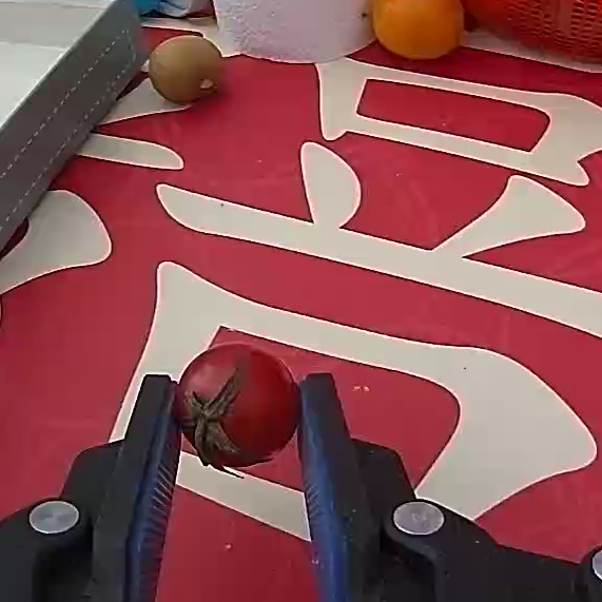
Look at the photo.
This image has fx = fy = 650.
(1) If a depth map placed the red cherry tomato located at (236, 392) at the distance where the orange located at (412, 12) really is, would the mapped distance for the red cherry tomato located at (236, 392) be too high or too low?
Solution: Too high.
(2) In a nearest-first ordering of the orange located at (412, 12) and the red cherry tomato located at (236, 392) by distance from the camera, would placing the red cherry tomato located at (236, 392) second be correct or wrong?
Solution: Wrong.
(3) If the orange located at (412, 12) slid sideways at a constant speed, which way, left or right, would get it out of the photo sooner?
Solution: Right.
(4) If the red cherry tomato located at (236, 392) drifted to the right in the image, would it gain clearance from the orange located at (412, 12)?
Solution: No.
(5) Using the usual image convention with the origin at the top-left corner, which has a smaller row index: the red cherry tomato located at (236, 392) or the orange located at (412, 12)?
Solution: The orange.
